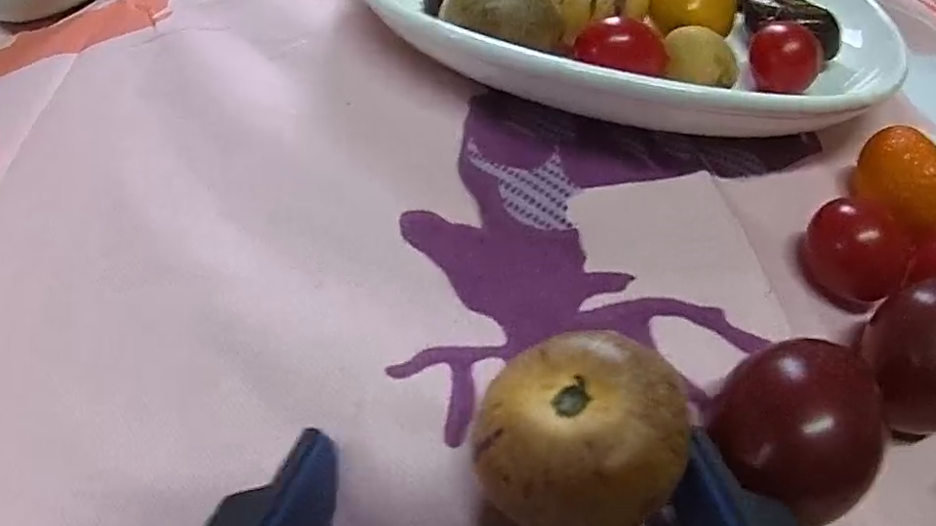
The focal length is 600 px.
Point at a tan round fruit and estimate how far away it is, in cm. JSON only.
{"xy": [585, 422], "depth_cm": 9.4}
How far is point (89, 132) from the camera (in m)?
0.181
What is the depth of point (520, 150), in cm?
18.3
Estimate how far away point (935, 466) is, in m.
0.122
